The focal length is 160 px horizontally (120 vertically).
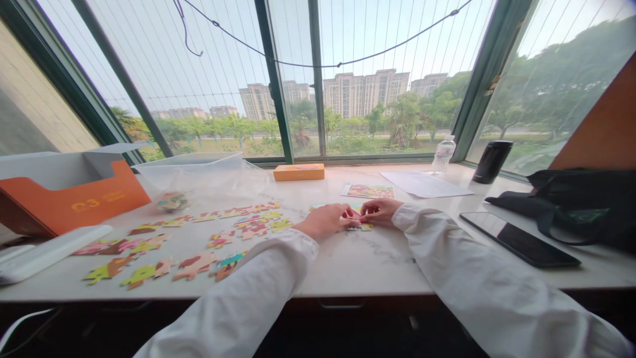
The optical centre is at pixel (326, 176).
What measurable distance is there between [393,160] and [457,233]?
733 millimetres

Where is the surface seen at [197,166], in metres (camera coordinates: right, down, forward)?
(-0.470, -0.047, 0.575)

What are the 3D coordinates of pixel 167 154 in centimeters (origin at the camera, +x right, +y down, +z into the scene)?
(-93.5, -17.2, 92.7)

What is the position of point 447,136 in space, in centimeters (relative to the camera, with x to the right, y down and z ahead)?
(52.1, -22.4, 67.7)

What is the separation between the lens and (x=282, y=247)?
252mm

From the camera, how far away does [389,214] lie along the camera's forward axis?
0.367 meters

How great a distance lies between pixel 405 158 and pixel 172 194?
1.084 metres

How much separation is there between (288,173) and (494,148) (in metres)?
0.796

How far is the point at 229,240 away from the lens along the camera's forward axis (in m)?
0.350

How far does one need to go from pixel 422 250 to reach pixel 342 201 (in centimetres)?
26.5

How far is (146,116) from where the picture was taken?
779 mm

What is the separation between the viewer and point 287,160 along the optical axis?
876 millimetres

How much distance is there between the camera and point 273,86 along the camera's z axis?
2.250 ft

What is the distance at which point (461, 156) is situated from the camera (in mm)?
901

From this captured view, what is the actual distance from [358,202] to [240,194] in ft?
1.368

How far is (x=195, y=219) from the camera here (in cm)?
44.2

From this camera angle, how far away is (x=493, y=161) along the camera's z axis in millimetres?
580

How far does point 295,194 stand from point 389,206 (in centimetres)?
32.8
